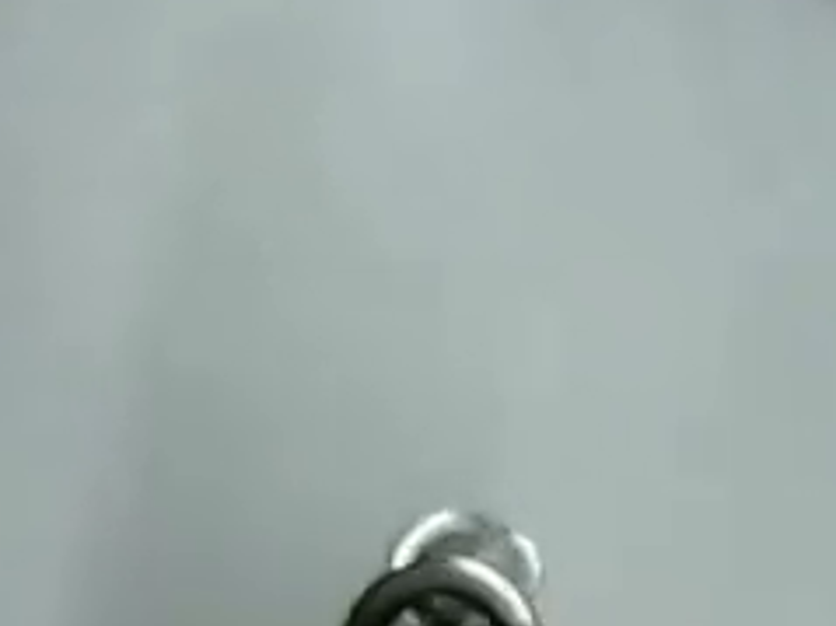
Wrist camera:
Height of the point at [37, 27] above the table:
0 centimetres
